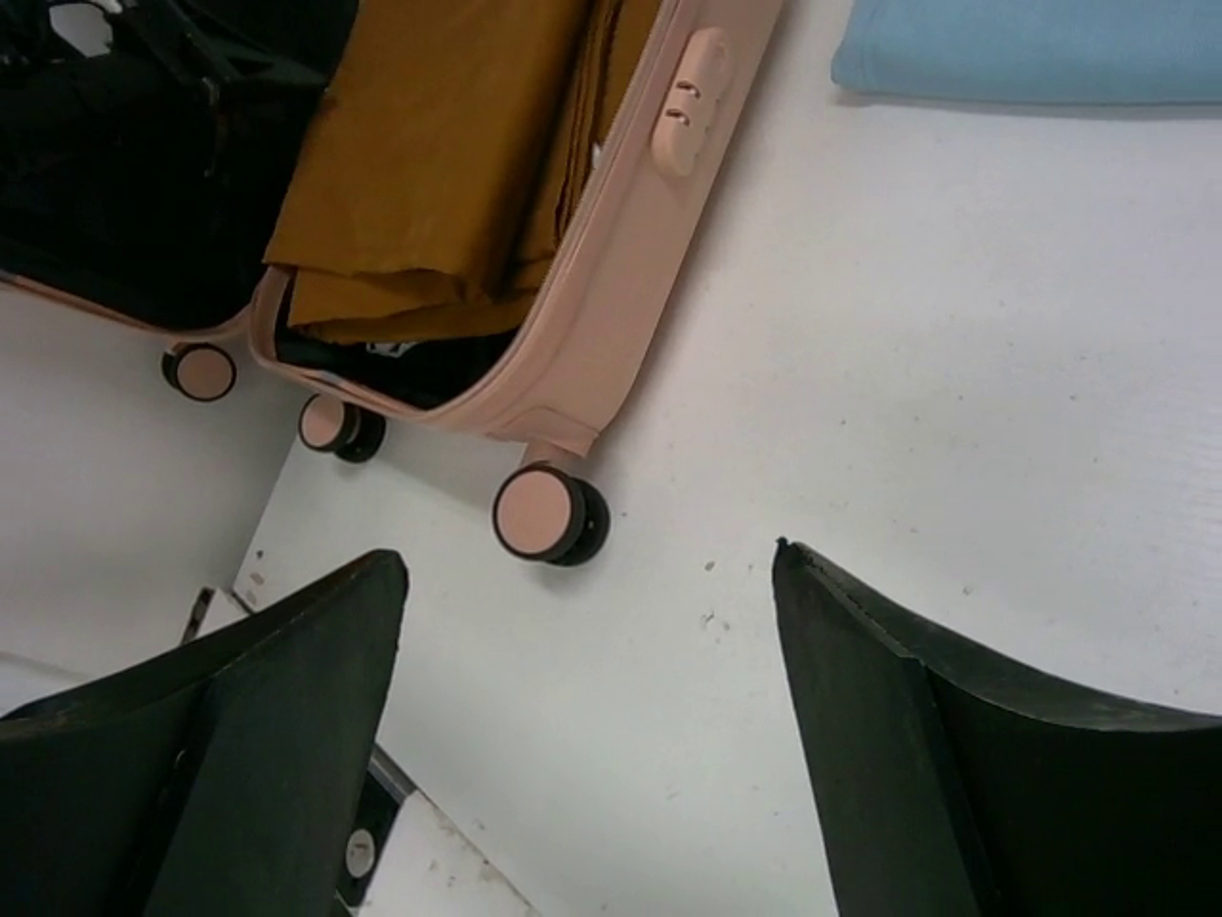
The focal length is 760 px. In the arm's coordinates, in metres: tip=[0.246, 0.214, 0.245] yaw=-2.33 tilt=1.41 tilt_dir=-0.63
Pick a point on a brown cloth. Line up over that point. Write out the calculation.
Brown cloth: pixel (443, 170)
Going straight down, the gripper lands at: (955, 708)
Error right in the picture ≈ -0.167 m
Error up in the picture ≈ 0.291 m
Picture right, in the arm's axes = (cos(yaw), sin(yaw)) = (cos(-2.33), sin(-2.33)) = (-0.688, -0.725)
Picture up, in the arm's axes = (-sin(yaw), cos(yaw)) = (0.725, -0.688)
Move = error right × picture right + error up × picture up = -0.167 × (-0.688, -0.725) + 0.291 × (0.725, -0.688) = (0.326, -0.079) m
Target = tip + move = (0.246, 0.214) + (0.326, -0.079) = (0.572, 0.135) m
Length of the move = √(0.326² + (-0.079)²) = 0.335 m
Already lined up (within 0.02 m)? 0.335 ≥ 0.02, so no
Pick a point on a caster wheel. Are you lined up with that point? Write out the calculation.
Caster wheel: pixel (548, 516)
Going straight down, the gripper lands at: (955, 708)
Error right in the picture ≈ -0.176 m
Error up in the picture ≈ 0.116 m
Picture right, in the arm's axes = (cos(yaw), sin(yaw)) = (cos(-2.33), sin(-2.33)) = (-0.688, -0.725)
Picture up, in the arm's axes = (-sin(yaw), cos(yaw)) = (0.725, -0.688)
Move = error right × picture right + error up × picture up = -0.176 × (-0.688, -0.725) + 0.116 × (0.725, -0.688) = (0.205, 0.048) m
Target = tip + move = (0.246, 0.214) + (0.205, 0.048) = (0.451, 0.262) m
Length of the move = √(0.205² + 0.048²) = 0.211 m
Lined up (within 0.02 m)? 0.211 ≥ 0.02, so no
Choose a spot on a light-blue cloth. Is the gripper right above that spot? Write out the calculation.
Light-blue cloth: pixel (1089, 52)
Going straight down, the gripper lands at: (955, 708)
Error right in the picture ≈ 0.126 m
Error up in the picture ≈ 0.256 m
Picture right, in the arm's axes = (cos(yaw), sin(yaw)) = (cos(-2.33), sin(-2.33)) = (-0.688, -0.725)
Picture up, in the arm's axes = (-sin(yaw), cos(yaw)) = (0.725, -0.688)
Move = error right × picture right + error up × picture up = 0.126 × (-0.688, -0.725) + 0.256 × (0.725, -0.688) = (0.099, -0.267) m
Target = tip + move = (0.246, 0.214) + (0.099, -0.267) = (0.345, -0.053) m
Length of the move = √(0.099² + (-0.267)²) = 0.285 m
Lined up (within 0.02 m)? 0.285 ≥ 0.02, so no
